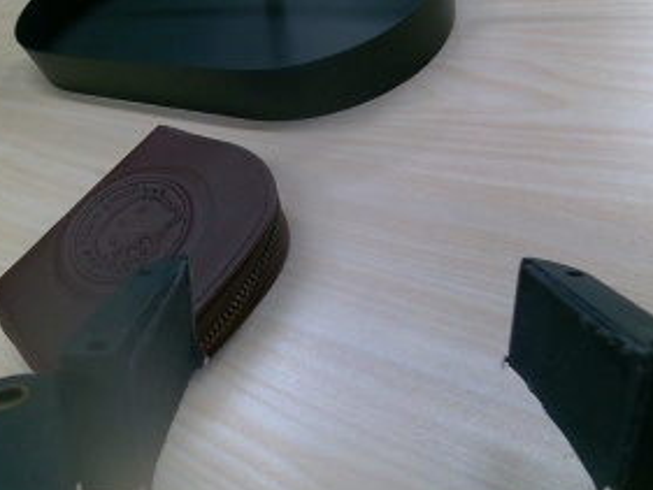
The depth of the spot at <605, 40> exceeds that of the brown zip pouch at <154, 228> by 5cm.
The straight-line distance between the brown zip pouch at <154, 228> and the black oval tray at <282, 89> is 9cm.
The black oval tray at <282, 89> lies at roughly 23cm from the camera.
